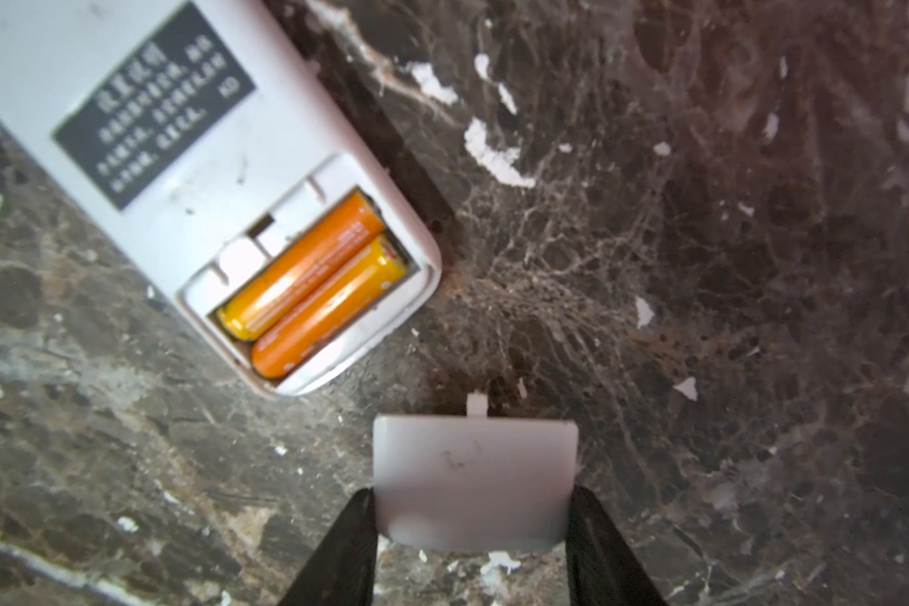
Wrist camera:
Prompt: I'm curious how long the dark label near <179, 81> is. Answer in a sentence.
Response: At its longest, the dark label near <179, 81> measures roughly 1.4 in.

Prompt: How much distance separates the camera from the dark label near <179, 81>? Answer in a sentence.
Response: From where the picture was taken, the dark label near <179, 81> is about 2.7 in away.

